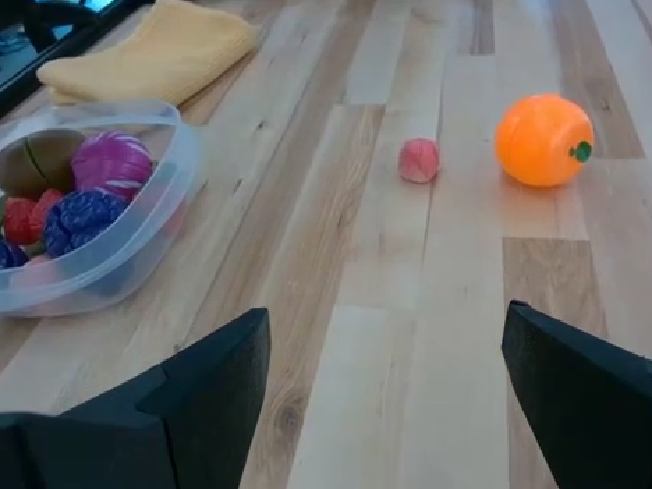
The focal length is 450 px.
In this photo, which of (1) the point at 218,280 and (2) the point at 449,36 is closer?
(1) the point at 218,280

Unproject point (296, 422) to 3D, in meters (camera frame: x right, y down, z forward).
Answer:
(-0.014, 0.083, 0.209)

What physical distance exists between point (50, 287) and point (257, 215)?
13.0cm

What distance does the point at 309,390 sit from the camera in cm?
21.9

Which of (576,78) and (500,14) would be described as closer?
(576,78)

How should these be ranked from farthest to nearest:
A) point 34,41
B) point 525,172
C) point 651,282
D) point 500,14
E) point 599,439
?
point 34,41
point 500,14
point 525,172
point 651,282
point 599,439

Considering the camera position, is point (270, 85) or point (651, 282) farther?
point (270, 85)

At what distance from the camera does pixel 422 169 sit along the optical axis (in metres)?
0.298

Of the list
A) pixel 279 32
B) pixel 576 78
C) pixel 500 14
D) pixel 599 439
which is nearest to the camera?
pixel 599 439

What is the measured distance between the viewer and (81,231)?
25.6 cm

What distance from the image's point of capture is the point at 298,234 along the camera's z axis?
0.963 feet

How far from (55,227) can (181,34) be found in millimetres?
311

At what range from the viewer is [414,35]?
1.531 feet

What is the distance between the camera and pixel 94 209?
26.2 centimetres

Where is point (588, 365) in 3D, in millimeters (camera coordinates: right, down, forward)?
(43, 20, 72)

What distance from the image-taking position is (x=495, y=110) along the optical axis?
1.153 ft

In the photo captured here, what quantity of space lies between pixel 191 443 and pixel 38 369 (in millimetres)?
239

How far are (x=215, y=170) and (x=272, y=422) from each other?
213 millimetres

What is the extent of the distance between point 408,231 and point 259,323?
0.196 m

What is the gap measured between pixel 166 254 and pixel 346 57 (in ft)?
0.917

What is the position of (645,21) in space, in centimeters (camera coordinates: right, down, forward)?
(30.1, -21.0, 41.2)

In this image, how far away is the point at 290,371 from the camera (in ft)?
0.748

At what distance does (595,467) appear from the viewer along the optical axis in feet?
0.233
